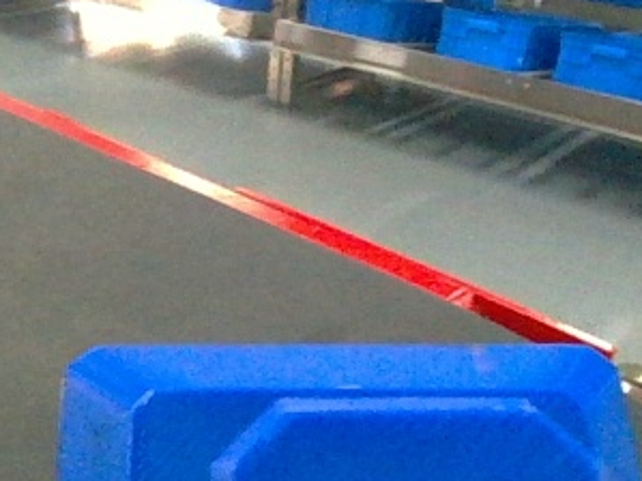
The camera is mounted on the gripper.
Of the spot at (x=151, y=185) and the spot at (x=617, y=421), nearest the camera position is the spot at (x=617, y=421).
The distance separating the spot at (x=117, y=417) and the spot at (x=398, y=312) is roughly 51.6 cm.
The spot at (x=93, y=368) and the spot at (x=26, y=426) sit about 38.8 cm from each other.
